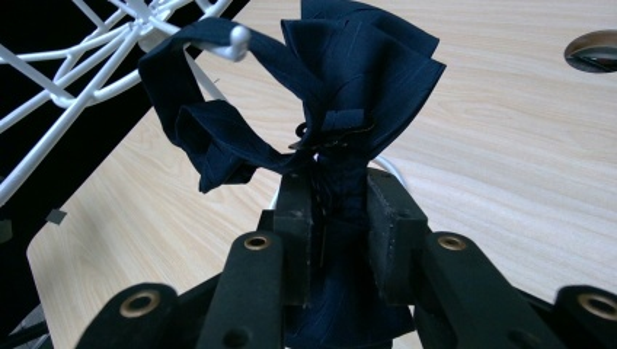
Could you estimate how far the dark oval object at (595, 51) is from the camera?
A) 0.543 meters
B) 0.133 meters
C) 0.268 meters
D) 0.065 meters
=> C) 0.268 meters
